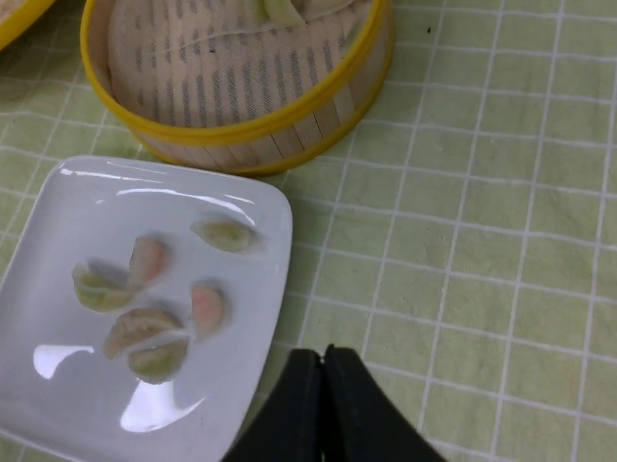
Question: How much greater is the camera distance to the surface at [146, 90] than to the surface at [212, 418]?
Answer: 9.8 centimeters

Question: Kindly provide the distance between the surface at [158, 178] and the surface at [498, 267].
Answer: 28.2 centimeters

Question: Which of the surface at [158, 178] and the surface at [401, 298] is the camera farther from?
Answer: the surface at [158, 178]

